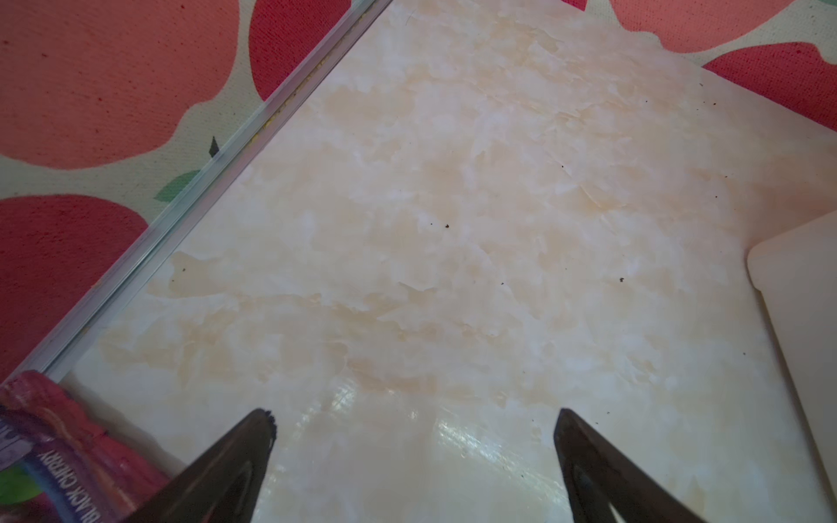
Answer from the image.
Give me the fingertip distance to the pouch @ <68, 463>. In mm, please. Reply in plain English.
Right now, the pouch @ <68, 463> is 160 millimetres from the gripper tips.
